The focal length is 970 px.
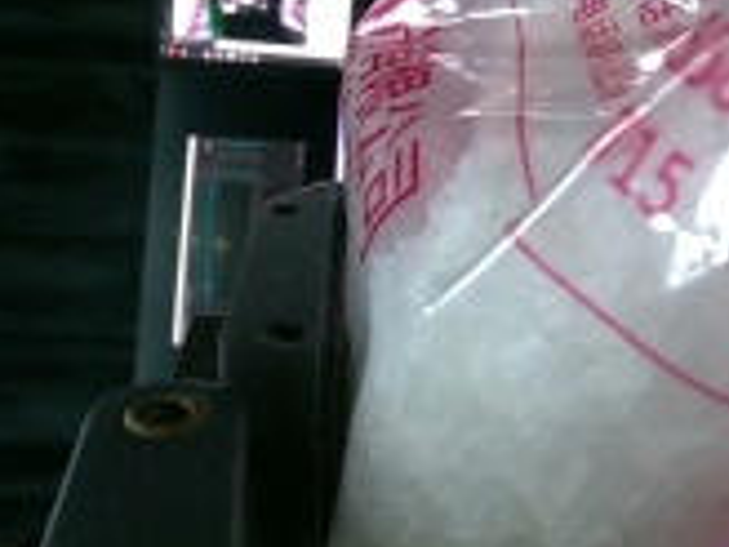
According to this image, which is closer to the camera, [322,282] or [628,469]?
[628,469]

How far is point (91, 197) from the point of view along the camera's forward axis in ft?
6.784

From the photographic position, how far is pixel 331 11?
171.3 centimetres

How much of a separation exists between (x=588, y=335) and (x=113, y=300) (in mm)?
2075

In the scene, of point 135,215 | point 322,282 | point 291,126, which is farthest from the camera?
point 135,215

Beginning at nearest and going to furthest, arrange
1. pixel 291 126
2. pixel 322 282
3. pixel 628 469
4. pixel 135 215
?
pixel 628 469 < pixel 322 282 < pixel 291 126 < pixel 135 215

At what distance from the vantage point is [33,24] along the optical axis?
2.083 metres

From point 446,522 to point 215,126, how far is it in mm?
1726

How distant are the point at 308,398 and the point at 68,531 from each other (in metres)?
0.028

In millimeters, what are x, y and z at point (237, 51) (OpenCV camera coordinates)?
(-224, -395, 1726)

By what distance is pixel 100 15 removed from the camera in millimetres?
2078

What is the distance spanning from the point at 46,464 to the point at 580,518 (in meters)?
2.156

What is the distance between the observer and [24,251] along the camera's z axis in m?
2.081

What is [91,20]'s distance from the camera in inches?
81.84

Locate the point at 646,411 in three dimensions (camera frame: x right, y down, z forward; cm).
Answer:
(1.9, 0.9, 6.4)

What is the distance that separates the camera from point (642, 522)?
6.6cm

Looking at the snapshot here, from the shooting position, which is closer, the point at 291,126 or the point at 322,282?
the point at 322,282

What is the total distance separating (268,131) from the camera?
1.747m

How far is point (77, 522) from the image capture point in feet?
0.217

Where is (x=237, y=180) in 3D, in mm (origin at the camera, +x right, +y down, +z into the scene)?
(-227, -168, 1747)

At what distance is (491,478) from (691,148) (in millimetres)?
27

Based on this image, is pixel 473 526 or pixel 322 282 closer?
pixel 473 526

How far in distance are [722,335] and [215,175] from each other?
1.722 metres
